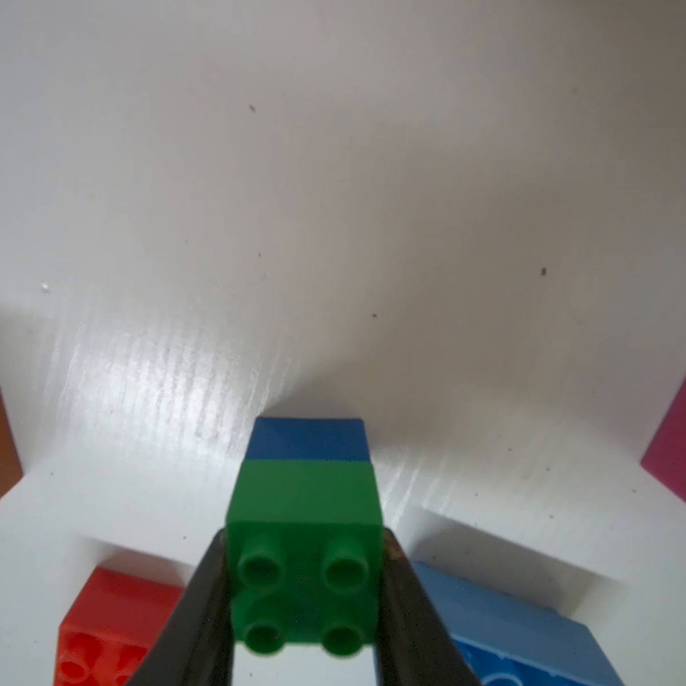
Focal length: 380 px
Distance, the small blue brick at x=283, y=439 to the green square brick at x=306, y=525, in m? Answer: 0.028m.
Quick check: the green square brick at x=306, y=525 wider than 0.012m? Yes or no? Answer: Yes.
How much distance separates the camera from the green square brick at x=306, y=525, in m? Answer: 0.073m.
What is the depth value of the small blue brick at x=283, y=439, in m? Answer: 0.099m.
